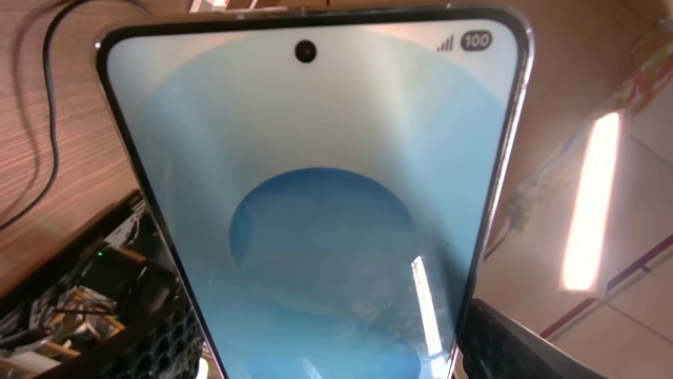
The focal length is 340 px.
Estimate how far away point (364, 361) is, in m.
0.099
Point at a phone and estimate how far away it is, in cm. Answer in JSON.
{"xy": [317, 124], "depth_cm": 6.8}
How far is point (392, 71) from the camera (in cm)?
6.2
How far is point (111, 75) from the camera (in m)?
0.063
